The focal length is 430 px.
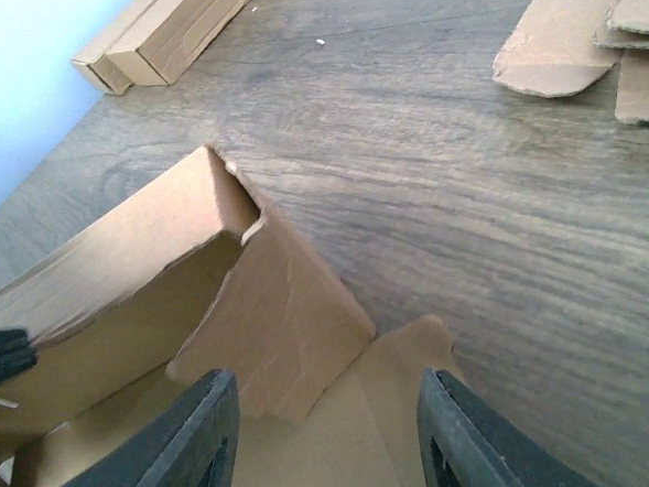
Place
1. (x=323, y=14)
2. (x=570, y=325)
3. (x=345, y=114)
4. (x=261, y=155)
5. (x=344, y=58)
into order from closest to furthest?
(x=570, y=325) < (x=345, y=114) < (x=261, y=155) < (x=344, y=58) < (x=323, y=14)

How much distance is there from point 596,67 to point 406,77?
11.3 centimetres

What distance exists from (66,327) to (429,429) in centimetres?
11.8

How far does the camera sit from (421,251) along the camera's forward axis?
203mm

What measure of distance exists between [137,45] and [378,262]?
1.349 feet

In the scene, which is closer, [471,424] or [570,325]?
[471,424]

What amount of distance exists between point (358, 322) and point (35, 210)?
46.2 cm

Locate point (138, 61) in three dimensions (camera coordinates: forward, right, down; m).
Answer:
(0.477, -0.210, -0.206)

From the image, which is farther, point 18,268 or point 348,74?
point 18,268

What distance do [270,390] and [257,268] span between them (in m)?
0.056

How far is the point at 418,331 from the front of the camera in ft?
0.594

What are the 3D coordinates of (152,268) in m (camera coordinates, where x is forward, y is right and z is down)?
(0.135, -0.054, 0.008)

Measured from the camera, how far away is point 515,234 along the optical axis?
185mm

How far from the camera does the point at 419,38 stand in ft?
0.997

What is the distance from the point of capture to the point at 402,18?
0.329 metres

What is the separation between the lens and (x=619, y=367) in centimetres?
14.0

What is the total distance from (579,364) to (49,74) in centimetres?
72.0

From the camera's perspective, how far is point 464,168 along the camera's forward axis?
218 mm

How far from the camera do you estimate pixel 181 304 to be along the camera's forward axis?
6.40 inches

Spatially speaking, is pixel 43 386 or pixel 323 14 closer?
pixel 43 386

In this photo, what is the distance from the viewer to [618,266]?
0.158 meters

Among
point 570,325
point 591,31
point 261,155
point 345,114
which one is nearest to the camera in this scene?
point 570,325

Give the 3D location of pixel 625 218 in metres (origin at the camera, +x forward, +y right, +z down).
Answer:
(0.166, 0.116, -0.010)
